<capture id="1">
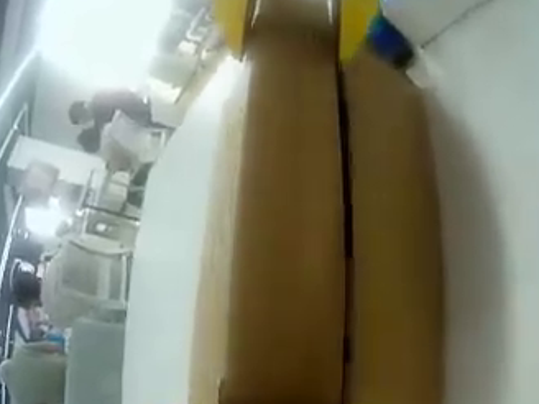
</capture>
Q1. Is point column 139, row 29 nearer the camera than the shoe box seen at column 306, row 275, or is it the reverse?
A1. the shoe box seen at column 306, row 275

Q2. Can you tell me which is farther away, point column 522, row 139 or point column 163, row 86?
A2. point column 163, row 86

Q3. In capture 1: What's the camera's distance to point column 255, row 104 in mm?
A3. 137 mm

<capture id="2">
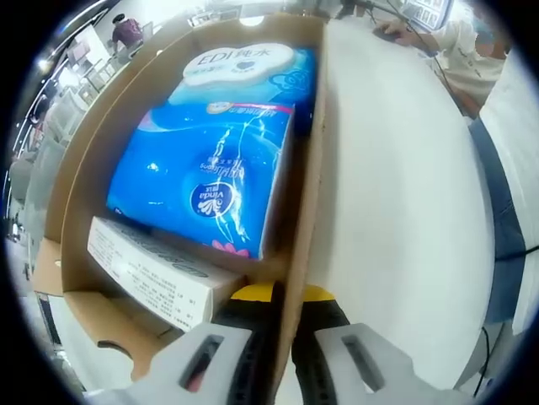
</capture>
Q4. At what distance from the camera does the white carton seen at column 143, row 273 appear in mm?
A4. 68 mm

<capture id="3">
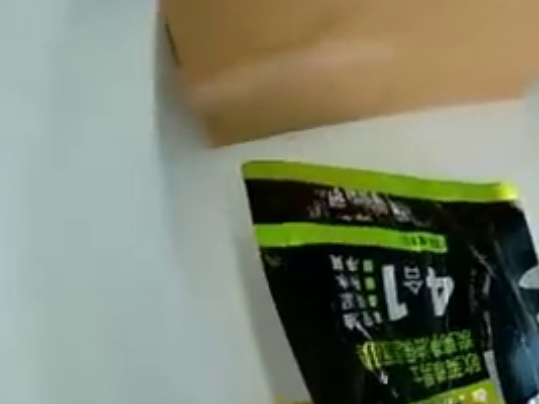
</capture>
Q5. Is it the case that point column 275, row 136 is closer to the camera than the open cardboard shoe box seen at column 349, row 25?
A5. no

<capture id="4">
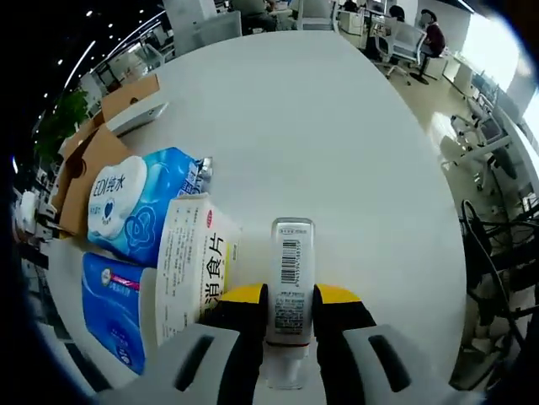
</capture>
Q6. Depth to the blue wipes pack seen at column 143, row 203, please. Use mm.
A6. 107 mm

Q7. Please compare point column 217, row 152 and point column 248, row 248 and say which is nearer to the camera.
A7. point column 248, row 248

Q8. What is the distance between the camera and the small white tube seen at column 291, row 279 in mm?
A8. 95 mm

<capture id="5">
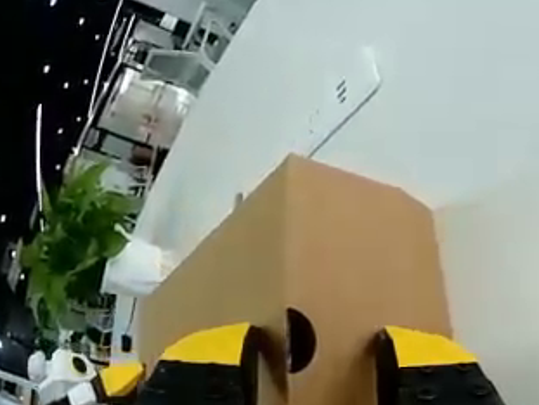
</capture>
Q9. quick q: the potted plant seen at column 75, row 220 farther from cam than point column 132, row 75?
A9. no

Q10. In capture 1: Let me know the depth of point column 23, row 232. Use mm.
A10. 3568 mm

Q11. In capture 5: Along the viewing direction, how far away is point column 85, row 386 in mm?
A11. 288 mm

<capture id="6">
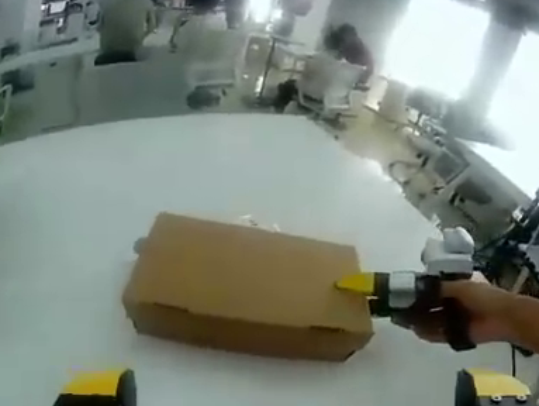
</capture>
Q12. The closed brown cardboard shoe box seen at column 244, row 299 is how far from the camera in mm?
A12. 326 mm

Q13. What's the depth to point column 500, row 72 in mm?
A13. 3076 mm

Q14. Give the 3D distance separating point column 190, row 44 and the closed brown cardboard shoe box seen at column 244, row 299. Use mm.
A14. 2424 mm

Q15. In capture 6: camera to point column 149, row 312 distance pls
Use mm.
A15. 312 mm

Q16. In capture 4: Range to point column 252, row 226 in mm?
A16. 149 mm

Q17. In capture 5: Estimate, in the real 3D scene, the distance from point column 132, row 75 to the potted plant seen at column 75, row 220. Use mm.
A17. 5115 mm

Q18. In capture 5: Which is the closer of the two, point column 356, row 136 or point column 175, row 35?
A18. point column 356, row 136

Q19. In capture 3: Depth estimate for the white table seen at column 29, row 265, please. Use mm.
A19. 158 mm

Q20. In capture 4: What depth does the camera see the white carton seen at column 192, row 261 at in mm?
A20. 79 mm

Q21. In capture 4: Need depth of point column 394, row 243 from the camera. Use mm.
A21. 130 mm

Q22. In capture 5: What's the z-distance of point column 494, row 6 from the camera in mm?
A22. 171 mm

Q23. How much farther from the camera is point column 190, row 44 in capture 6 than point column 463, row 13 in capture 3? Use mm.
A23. 2046 mm

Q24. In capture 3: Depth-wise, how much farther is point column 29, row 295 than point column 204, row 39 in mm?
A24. 26 mm

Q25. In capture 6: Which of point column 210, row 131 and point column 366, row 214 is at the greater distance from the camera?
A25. point column 210, row 131

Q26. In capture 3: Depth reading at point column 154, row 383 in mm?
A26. 139 mm

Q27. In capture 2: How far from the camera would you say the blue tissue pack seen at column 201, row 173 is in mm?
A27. 84 mm

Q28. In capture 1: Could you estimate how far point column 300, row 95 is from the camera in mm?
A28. 145 mm

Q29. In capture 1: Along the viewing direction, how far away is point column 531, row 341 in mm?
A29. 133 mm

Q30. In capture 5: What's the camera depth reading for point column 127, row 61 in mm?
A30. 5030 mm

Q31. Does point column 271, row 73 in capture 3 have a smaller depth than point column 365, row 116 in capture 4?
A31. yes

